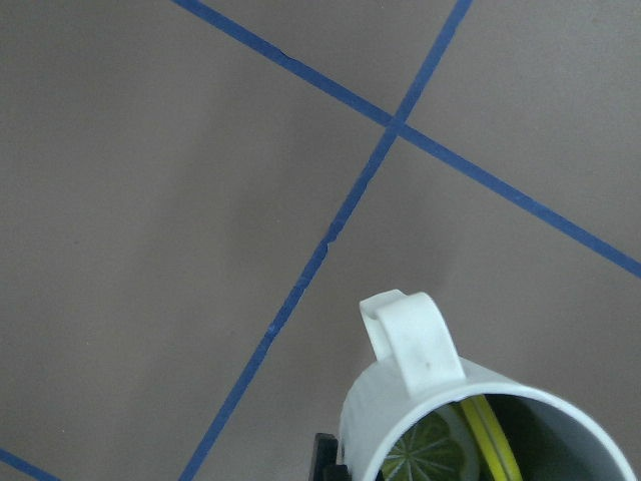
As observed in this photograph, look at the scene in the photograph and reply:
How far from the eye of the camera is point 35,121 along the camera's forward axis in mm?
352

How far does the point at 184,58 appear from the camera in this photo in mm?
346

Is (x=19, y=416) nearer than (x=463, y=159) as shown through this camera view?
No

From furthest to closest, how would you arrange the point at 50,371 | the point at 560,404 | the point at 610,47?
the point at 50,371 → the point at 610,47 → the point at 560,404

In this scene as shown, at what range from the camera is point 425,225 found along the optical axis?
0.36m

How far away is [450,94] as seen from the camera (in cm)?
34.7

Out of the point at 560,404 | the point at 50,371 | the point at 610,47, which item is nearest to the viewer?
the point at 560,404

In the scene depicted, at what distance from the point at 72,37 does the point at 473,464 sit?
37.8 cm

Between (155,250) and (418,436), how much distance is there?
25.7cm

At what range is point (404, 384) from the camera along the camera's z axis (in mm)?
152

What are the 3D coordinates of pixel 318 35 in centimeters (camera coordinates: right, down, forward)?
(-0.2, -15.3, 34.2)

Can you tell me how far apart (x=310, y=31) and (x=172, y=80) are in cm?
10.9

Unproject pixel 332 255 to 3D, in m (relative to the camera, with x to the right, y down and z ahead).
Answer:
(0.009, 0.009, 0.363)

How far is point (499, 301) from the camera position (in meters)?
0.36

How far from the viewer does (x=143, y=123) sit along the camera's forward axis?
0.35m

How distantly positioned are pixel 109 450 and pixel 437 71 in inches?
15.69

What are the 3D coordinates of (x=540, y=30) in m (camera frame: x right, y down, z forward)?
(0.161, -0.156, 0.340)

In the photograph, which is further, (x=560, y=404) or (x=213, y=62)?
(x=213, y=62)

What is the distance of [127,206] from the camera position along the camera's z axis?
0.36 metres

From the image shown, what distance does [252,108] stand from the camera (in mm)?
349

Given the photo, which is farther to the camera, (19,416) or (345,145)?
(19,416)

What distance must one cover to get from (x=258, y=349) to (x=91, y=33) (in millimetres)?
270

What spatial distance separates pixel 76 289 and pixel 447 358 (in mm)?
319
